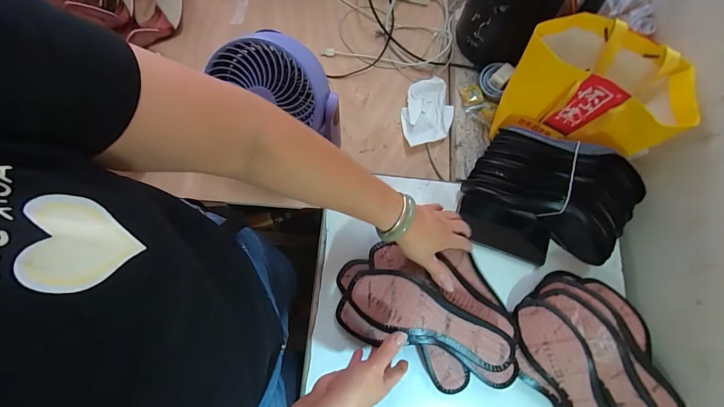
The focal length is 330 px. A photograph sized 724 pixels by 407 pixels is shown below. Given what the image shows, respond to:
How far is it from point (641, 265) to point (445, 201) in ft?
1.016

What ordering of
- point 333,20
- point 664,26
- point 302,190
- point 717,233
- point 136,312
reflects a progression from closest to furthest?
1. point 302,190
2. point 136,312
3. point 717,233
4. point 664,26
5. point 333,20

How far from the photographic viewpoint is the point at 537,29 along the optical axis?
19.60 inches

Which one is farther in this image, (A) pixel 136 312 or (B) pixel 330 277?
(B) pixel 330 277

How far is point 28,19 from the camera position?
0.249m

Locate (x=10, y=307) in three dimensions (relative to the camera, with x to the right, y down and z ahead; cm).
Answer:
(-36.6, 10.8, 34.9)

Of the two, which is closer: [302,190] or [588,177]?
[302,190]

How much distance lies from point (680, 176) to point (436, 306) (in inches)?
16.27

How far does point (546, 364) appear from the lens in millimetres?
480

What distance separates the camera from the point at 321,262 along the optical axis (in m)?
0.558

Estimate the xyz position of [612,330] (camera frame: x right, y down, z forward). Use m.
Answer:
(0.347, 0.176, 0.464)

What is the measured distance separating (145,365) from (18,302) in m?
0.144

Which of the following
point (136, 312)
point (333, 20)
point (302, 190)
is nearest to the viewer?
point (302, 190)

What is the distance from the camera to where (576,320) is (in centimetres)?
48.3

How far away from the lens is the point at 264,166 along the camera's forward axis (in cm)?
32.2

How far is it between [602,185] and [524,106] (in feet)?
0.575

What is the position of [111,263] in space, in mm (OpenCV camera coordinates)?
(-122, 30, 164)

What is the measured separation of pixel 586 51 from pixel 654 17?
0.521ft

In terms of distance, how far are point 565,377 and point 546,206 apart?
0.798ft

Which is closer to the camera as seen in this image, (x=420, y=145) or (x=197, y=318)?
(x=197, y=318)

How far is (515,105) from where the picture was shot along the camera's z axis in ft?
1.904

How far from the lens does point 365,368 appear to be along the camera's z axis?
385mm

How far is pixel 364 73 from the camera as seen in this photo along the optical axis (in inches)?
28.39
